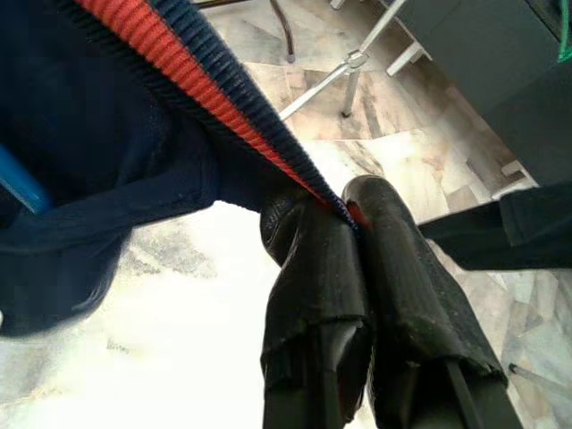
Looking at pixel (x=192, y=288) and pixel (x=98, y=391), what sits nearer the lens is pixel (x=98, y=391).
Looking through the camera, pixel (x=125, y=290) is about 77cm away.
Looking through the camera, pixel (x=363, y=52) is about 95cm away.
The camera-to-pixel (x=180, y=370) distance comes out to 76cm.
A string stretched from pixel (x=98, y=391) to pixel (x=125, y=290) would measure 19cm.
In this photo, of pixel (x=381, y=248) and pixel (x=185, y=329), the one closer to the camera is pixel (x=381, y=248).
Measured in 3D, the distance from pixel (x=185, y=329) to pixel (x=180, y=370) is 8cm.
